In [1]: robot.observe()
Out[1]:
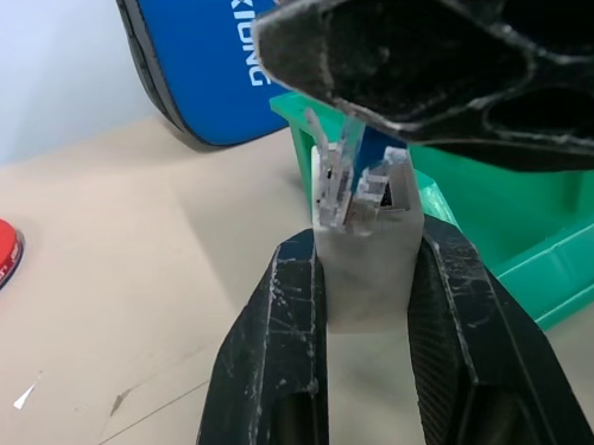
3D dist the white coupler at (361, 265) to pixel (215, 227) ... 24.2 cm
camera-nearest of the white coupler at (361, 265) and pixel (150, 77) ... the white coupler at (361, 265)
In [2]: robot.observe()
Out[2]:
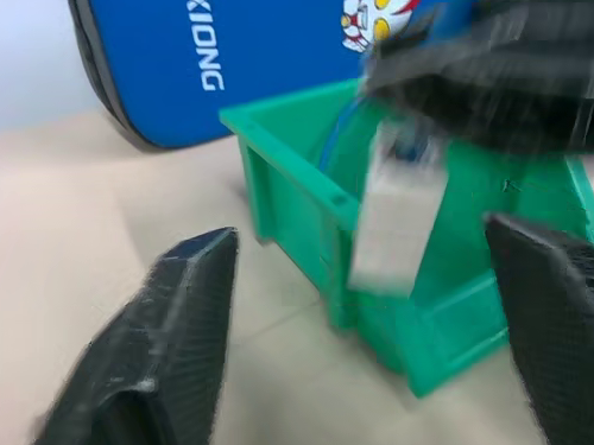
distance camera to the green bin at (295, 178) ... 19.1 cm
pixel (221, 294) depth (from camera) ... 8.8 cm
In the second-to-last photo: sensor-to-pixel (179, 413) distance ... 19.3 cm
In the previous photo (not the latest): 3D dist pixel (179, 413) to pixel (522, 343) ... 16.5 cm
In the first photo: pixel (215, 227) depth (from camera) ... 31.1 cm
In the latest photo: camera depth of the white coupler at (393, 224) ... 10.7 cm
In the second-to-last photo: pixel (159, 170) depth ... 40.7 cm
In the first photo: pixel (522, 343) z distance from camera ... 6.0 cm
